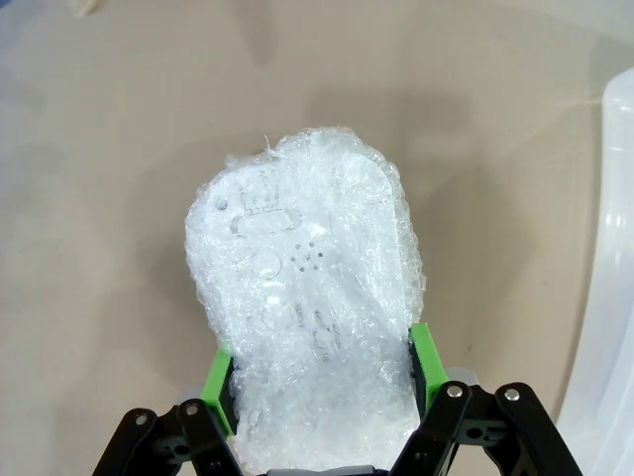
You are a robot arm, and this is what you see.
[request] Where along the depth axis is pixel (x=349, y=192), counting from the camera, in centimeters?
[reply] Around 12.2 cm
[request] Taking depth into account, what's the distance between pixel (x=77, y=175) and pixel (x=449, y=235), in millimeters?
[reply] Around 203 mm
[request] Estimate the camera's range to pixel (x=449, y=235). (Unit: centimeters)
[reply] Around 17.3 cm
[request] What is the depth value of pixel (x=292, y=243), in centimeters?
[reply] Around 12.2 cm
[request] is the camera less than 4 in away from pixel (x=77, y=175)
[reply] Nope
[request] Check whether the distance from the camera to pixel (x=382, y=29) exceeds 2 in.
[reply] Yep
